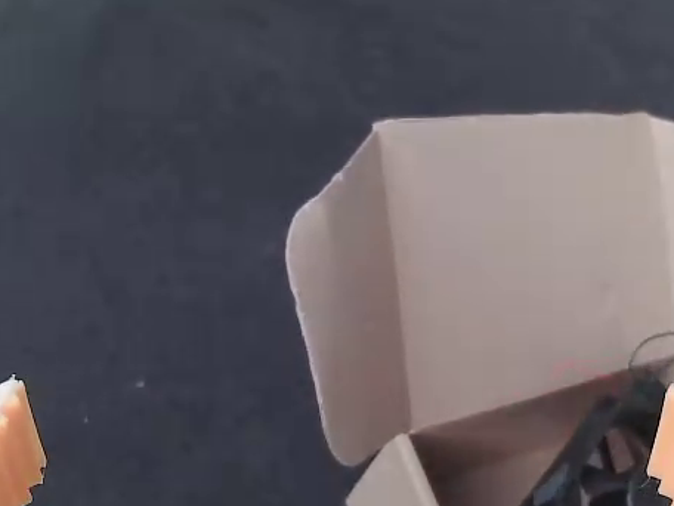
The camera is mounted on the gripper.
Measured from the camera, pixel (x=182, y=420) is 40.4 centimetres away.
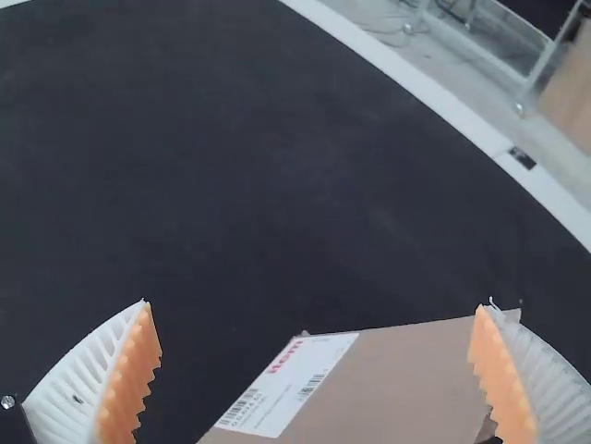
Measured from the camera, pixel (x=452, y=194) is 57.3 centimetres away.
